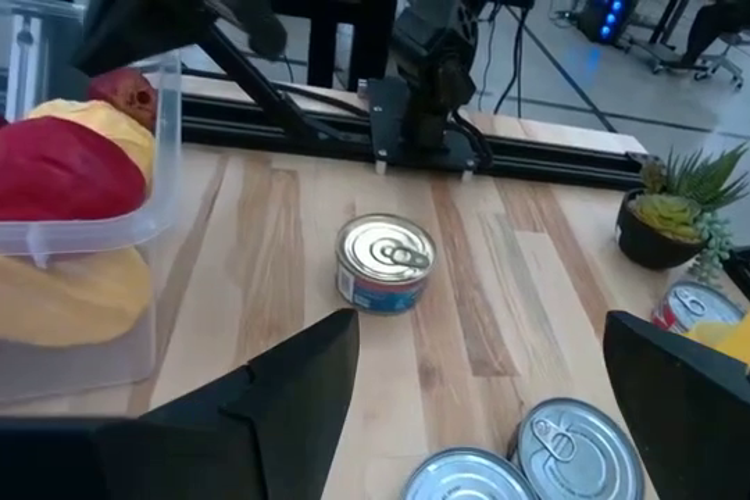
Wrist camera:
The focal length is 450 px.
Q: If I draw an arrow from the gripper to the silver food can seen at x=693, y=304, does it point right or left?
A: Right
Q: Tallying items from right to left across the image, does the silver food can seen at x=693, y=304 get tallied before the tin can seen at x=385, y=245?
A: Yes
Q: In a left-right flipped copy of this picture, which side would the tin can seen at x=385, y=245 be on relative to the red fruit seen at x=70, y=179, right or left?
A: Left
